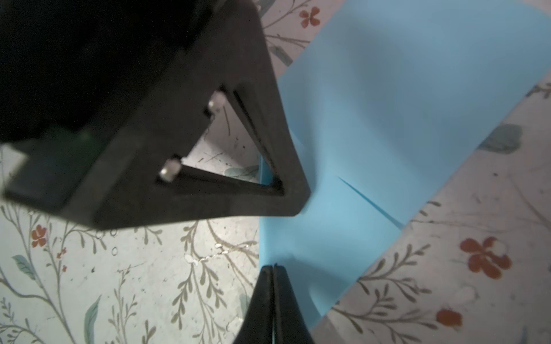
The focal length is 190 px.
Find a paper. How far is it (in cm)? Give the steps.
Pixel: (410, 75)
Edge pixels: (300, 55), (443, 184)
Apparent size = √((443 - 300)² + (184 - 55)²) = 193 px
True size ≈ 9.8 cm
Depth = focal length · true size / apparent size = 190 · 9.8 / 193 = 9.6 cm
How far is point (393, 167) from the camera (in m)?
0.095
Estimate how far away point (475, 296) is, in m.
0.081
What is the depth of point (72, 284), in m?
0.129
